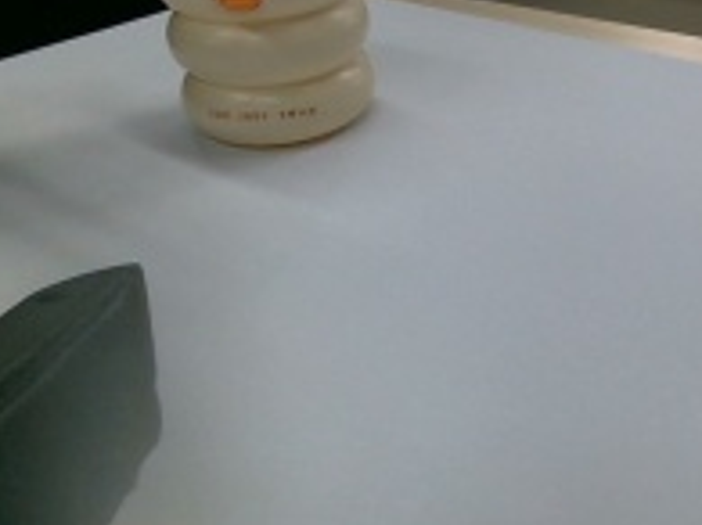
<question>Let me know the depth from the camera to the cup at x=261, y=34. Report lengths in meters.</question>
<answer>about 0.365 meters</answer>
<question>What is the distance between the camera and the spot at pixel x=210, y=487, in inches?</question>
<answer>about 8.7 inches</answer>
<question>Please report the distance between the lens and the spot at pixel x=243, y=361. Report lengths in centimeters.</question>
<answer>about 26.5 centimeters</answer>
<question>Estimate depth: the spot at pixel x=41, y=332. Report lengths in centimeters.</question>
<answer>about 7.8 centimeters</answer>
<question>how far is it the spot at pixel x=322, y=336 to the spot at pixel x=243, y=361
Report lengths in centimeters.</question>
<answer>about 2.7 centimeters</answer>
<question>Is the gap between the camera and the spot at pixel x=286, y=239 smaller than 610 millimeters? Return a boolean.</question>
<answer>true</answer>
